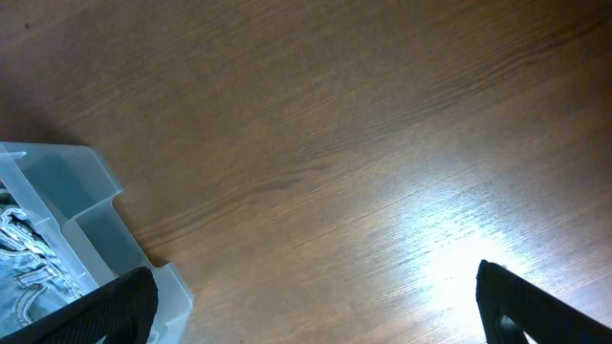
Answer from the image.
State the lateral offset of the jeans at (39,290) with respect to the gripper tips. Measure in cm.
I'd say 24.1 centimetres left.
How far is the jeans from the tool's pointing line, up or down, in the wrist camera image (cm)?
14.4 centimetres down in the tool frame.
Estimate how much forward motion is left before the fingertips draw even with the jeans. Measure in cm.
Around 13.6 centimetres forward.
